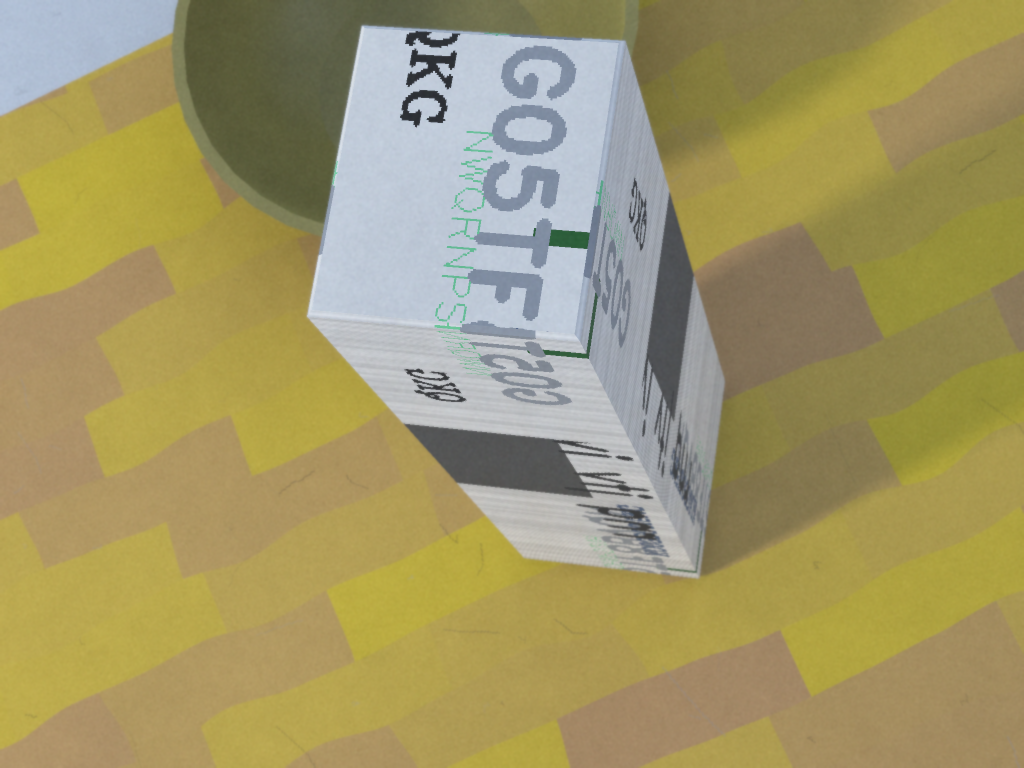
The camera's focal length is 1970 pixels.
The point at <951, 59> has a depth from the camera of 18 in.
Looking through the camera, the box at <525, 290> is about 11 in away.
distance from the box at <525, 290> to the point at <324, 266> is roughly 1 in
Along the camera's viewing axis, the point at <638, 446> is 13 in out.
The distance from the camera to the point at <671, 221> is 13 in.
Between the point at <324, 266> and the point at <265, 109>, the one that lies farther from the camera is the point at <265, 109>.
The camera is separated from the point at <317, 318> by 11 in.
